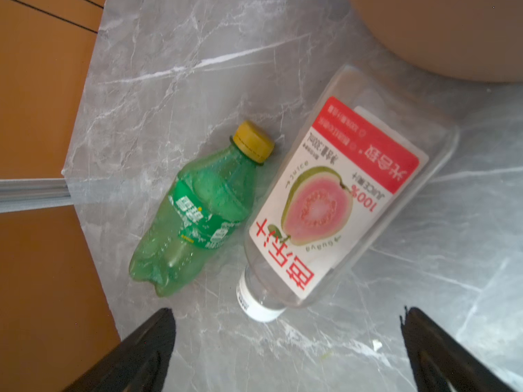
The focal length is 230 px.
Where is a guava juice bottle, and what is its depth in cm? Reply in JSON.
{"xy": [373, 144], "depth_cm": 10.3}
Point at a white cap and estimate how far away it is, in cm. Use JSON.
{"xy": [260, 313], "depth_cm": 15.5}
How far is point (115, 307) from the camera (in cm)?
38.5
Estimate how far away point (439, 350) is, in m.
0.072
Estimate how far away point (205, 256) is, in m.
0.189
